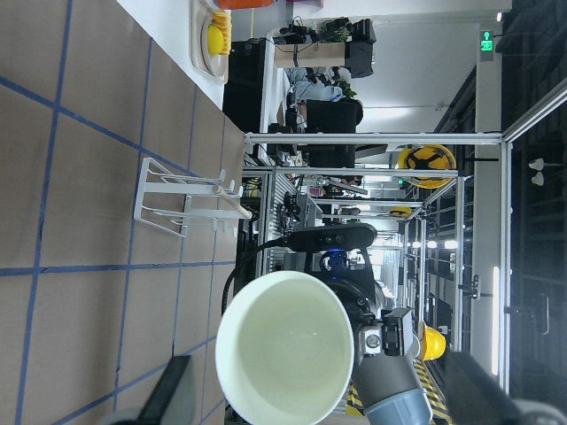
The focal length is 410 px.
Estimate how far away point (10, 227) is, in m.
0.53
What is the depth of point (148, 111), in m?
0.85
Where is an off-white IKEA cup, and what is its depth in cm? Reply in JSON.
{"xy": [284, 354], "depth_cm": 27.0}
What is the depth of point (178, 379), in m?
0.13
